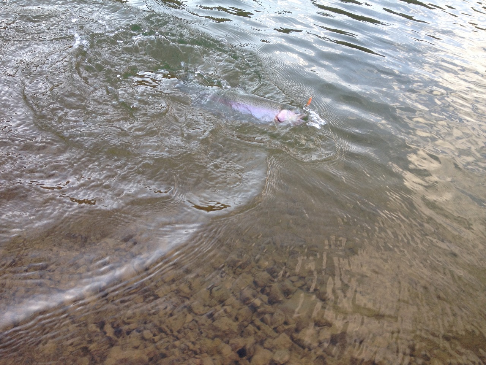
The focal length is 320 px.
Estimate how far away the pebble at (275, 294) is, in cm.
220.1
